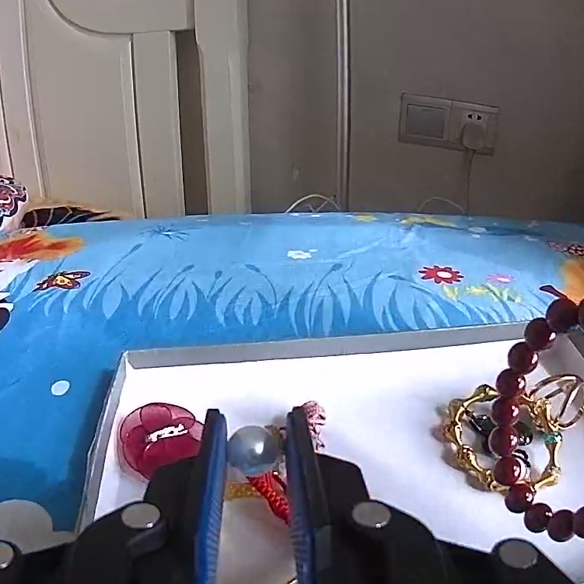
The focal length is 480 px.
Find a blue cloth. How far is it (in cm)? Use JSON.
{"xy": [9, 421], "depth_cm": 25.7}
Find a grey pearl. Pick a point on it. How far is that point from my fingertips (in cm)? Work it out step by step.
Where the fingertips would meet: at (255, 432), depth: about 13.1 cm
Grey pearl: at (251, 446), depth: about 12.1 cm
Forward = object depth - fingertip depth = 12.1 - 13.1 = -1.0 cm
Right of the fingertips: about -0.1 cm
Down from the fingertips: about 0.1 cm
Distance = sqrt(forward^2 + right^2 + down^2) = sqrt((-1.0)^2 + (-0.1)^2 + 0.1^2) = 1.0 cm
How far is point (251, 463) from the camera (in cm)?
12.1
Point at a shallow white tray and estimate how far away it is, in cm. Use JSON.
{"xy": [385, 390], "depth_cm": 26.4}
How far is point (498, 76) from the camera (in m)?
0.670
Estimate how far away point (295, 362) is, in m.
0.273
